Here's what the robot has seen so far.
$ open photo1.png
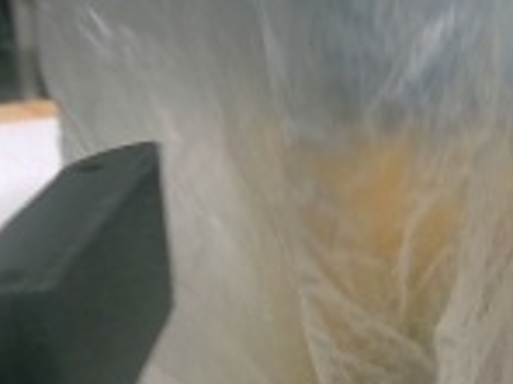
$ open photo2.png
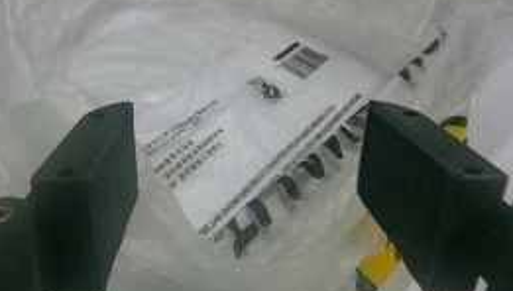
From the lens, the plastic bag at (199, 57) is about 27.4 centimeters away.
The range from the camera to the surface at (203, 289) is 12.1 centimeters.
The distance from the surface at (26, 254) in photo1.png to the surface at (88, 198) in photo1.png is 1.4 centimeters.
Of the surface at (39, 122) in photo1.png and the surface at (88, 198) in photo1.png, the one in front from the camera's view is the surface at (88, 198) in photo1.png.
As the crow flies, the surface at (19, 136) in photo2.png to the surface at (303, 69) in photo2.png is 20.1 centimeters.
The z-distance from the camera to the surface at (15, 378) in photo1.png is 7.7 centimeters.
